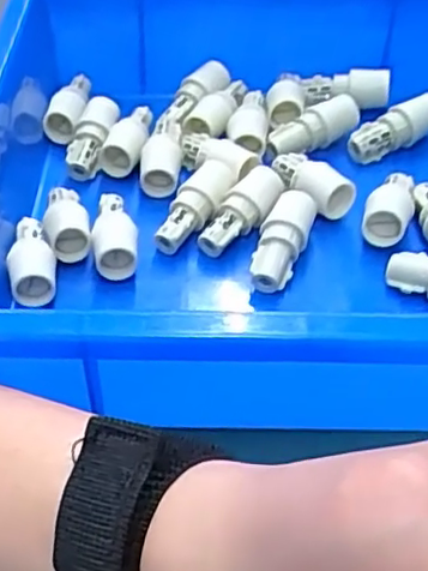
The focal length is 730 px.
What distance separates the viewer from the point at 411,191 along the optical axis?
394mm

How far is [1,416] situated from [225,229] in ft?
0.590

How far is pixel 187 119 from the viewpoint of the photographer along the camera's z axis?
435 mm

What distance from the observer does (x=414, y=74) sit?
51.4cm

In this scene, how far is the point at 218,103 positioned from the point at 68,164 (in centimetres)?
9.5

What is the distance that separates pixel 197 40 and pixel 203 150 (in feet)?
0.415

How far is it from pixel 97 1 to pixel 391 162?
20.5cm

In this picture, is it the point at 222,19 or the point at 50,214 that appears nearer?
the point at 50,214

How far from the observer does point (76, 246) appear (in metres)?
0.364

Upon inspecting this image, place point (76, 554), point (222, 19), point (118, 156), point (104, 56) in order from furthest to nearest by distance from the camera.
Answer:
point (104, 56) > point (222, 19) > point (118, 156) > point (76, 554)

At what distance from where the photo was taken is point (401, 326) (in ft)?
0.777

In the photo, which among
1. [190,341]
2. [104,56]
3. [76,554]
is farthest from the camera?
[104,56]

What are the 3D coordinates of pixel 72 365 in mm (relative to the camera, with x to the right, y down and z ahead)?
(-48, 27, 245)

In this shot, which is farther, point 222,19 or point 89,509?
point 222,19

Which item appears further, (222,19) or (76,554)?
(222,19)

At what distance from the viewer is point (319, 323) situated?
0.777 ft

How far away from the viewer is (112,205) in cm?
37.1

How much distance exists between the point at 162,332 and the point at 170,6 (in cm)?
29.5

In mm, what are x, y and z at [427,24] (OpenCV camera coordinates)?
(125, -152, 476)

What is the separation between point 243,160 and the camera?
1.282 ft

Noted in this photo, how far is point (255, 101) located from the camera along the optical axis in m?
0.443

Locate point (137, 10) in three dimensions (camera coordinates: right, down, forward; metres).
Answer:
(-0.049, -0.167, 0.475)
